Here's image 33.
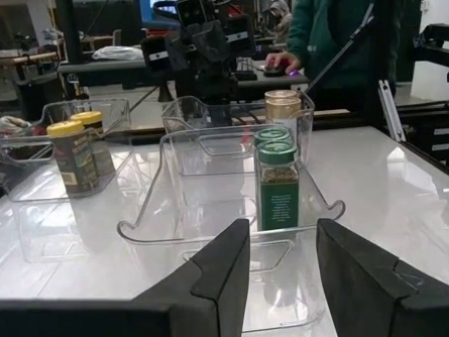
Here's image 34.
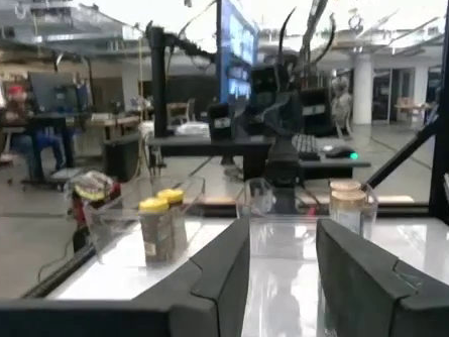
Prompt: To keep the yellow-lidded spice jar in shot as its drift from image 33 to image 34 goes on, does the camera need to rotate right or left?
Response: Right

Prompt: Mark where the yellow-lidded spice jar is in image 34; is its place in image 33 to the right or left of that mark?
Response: Left

